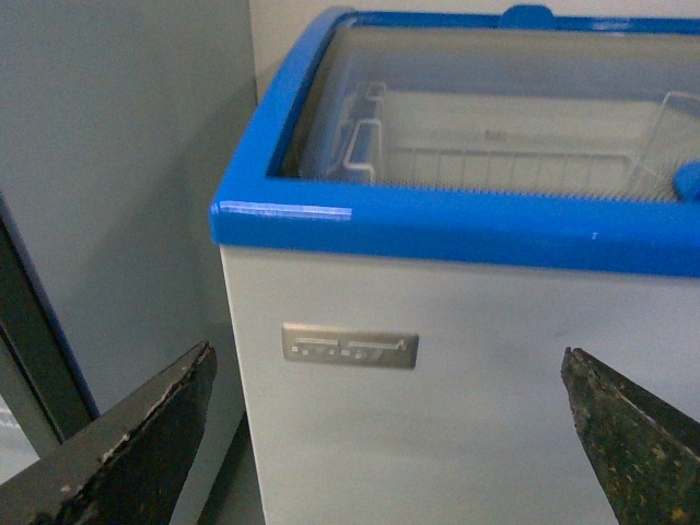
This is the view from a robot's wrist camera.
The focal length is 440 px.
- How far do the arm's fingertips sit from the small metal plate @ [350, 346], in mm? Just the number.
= 136
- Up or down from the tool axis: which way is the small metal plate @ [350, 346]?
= down
